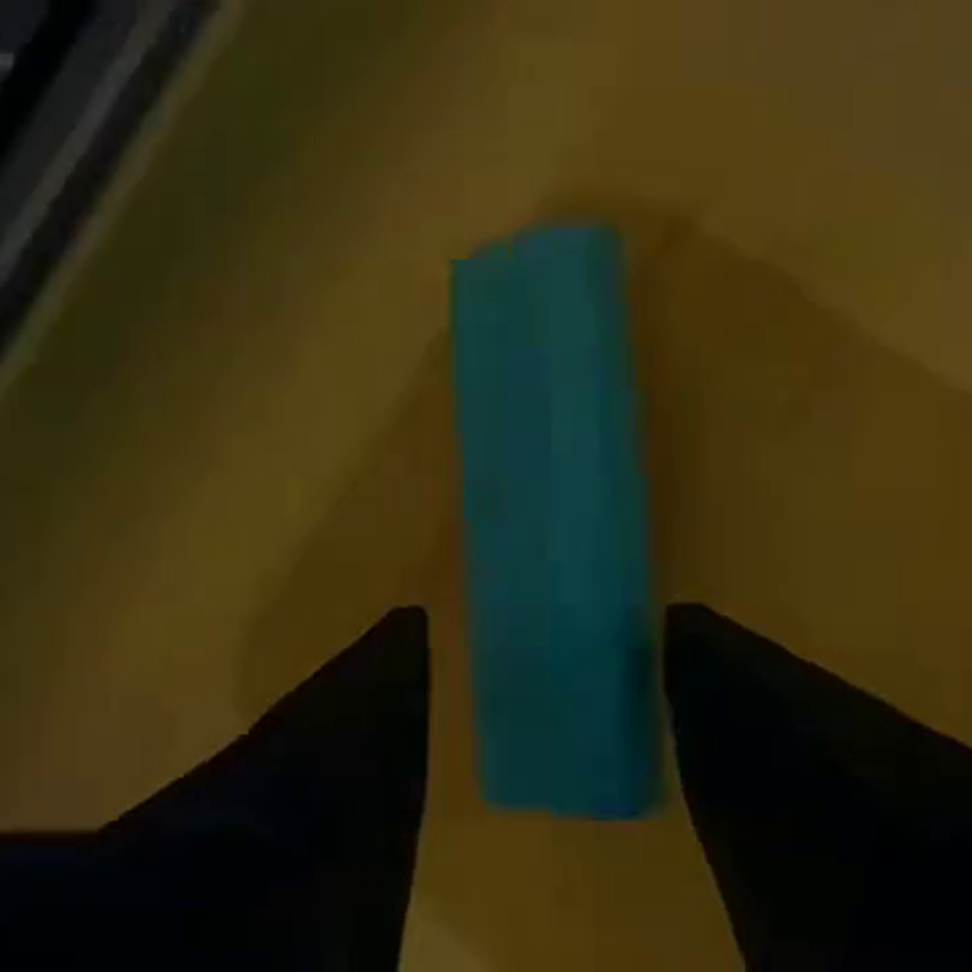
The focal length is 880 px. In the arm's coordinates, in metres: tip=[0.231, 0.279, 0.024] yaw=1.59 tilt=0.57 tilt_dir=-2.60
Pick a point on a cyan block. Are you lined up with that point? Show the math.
Cyan block: at (552, 514)
Going straight down, the gripper lands at: (556, 645)
Error right in the picture ≈ -0.001 m
Error up in the picture ≈ 0.017 m
Picture right, in the arm's axes = (cos(yaw), sin(yaw)) = (cos(1.59), sin(1.59)) = (-0.019, 1.000)
Picture up, in the arm's axes = (-sin(yaw), cos(yaw)) = (-1.000, -0.019)
Move = error right × picture right + error up × picture up = -0.001 × (-0.019, 1.000) + 0.017 × (-1.000, -0.019) = (-0.017, -0.001) m
Target = tip + move = (0.231, 0.279) + (-0.017, -0.001) = (0.214, 0.278) m
Distance to move = √((-0.017)² + (-0.001)²) = 0.017 m
Lined up (within 0.02 m)? 0.017 < 0.02, so yes
